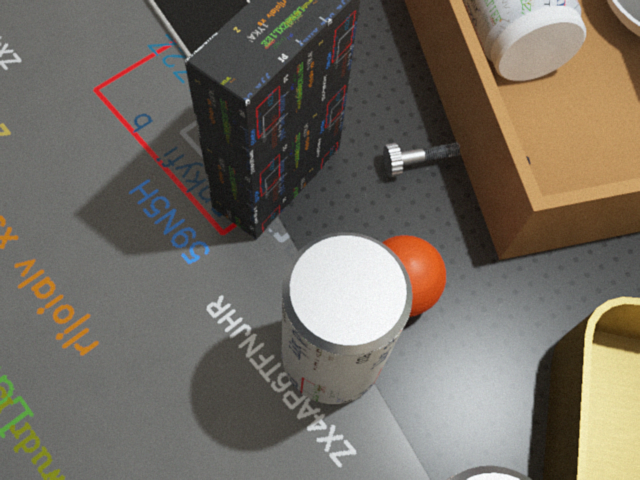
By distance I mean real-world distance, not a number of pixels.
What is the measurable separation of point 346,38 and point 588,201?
0.179 m

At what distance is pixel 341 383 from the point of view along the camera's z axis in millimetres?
395

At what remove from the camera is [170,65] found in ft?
1.821

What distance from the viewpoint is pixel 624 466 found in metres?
0.439

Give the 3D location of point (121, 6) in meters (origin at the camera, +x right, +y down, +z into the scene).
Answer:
(-0.162, -0.191, 0.578)

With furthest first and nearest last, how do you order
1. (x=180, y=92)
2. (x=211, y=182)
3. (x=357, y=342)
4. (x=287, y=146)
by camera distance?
(x=180, y=92), (x=211, y=182), (x=287, y=146), (x=357, y=342)

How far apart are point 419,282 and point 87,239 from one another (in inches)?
9.07

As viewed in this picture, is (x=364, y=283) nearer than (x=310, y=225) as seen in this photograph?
Yes

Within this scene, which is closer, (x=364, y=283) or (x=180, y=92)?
(x=364, y=283)

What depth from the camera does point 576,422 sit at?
40.1cm

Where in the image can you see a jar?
[527, 34]

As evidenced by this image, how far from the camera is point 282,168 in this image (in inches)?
17.72

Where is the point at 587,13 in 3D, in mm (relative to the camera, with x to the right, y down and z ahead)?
(226, -191, 595)

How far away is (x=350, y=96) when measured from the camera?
0.551m

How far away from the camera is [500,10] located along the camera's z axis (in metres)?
0.513

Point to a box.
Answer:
(271, 103)

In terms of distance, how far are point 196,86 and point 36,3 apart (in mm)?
285

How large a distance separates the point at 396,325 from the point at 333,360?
0.036 m

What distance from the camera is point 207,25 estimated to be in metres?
0.563
